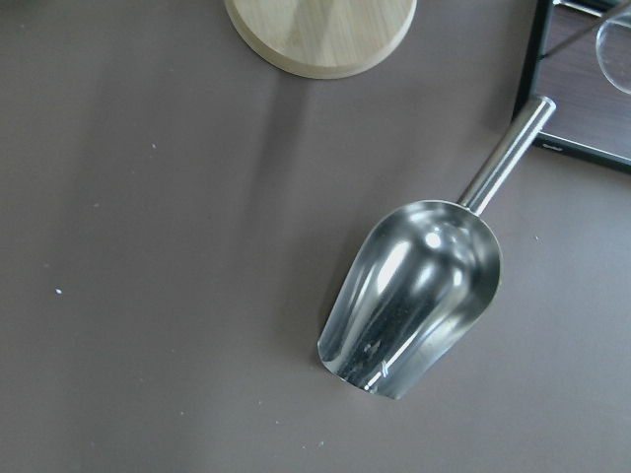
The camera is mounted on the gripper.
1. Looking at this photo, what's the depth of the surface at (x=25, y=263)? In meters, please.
0.309 meters from the camera.
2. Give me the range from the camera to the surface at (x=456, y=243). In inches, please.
Approximately 12.6 inches.
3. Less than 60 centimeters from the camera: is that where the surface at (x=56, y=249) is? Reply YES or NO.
YES.
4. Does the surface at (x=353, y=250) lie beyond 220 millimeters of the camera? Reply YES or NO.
YES.
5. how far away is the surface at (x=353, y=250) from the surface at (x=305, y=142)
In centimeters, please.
The distance is about 8.8 centimeters.
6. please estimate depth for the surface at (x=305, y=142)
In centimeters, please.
34.0 centimeters, roughly.
